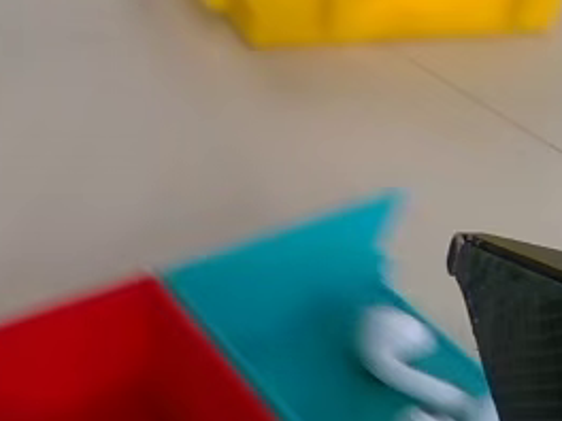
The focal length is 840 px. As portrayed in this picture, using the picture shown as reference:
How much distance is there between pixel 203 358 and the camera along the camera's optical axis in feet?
0.65

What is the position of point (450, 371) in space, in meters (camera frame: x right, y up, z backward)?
(0.046, -0.044, -0.243)

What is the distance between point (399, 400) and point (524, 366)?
0.15 m

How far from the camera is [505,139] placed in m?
0.38

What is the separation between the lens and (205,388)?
0.20 m

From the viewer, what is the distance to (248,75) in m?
0.40

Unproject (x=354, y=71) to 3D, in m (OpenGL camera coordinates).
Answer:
(0.033, 0.066, -0.411)

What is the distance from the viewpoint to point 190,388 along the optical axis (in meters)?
0.21

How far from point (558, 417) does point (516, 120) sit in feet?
1.06

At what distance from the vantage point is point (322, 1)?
0.38 m

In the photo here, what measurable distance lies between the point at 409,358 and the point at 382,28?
0.662 ft

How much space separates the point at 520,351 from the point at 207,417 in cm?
12.3

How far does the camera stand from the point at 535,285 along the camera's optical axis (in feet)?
0.30

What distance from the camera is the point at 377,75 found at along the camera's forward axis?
0.41 meters

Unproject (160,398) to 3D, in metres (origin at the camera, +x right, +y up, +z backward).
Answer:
(-0.032, -0.051, -0.223)

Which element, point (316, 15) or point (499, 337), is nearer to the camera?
point (499, 337)

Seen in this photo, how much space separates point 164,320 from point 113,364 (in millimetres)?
22

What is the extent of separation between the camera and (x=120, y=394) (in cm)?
22.1

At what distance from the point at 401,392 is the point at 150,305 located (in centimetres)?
7.6
